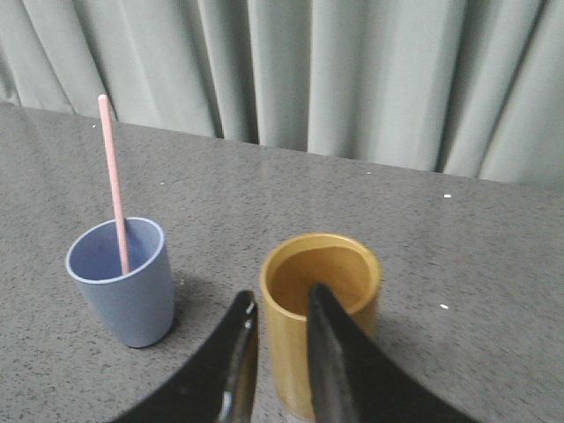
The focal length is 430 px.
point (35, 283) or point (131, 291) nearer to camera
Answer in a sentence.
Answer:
Point (131, 291) is in front.
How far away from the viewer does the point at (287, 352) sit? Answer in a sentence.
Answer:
The depth is 11.3 in.
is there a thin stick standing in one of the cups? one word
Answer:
Yes
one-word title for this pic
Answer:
Cups
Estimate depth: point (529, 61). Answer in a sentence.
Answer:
Point (529, 61) sits about 19.0 in away.
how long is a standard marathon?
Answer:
About 42.2 km
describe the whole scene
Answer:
Two cups stand on a speckled grey surface, a blue one with a thin pink stick in it and a mustard-yellow one to its right. Pale grey pleated curtains or panels are in the background. Dark, blurry gripper tips show at the bottom edge.
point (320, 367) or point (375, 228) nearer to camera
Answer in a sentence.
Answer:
It looks like point (320, 367) is nearer.
